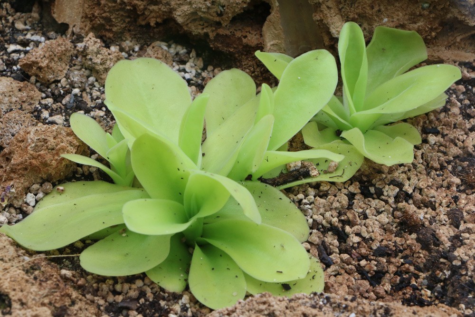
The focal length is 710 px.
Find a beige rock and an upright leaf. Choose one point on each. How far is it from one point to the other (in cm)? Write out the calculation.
Beige rock: pixel (49, 60), depth ~ 68.9 cm
Upright leaf: pixel (302, 93), depth ~ 64.3 cm
Offset in the image plane ~ 24.5 cm
Depth offset = 68.9 - 64.3 = 4.6 cm
Straight-line distance = sqrt(offset in the image plane**2 + depth offset**2) = sqrt(24.5**2 + 4.6**2) = 24.9 cm
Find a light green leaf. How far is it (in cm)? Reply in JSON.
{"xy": [259, 249], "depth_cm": 58.4}
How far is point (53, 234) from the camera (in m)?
0.581
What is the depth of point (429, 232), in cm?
61.4
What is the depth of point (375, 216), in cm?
63.8
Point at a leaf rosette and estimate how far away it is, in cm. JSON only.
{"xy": [375, 96], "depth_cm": 68.6}
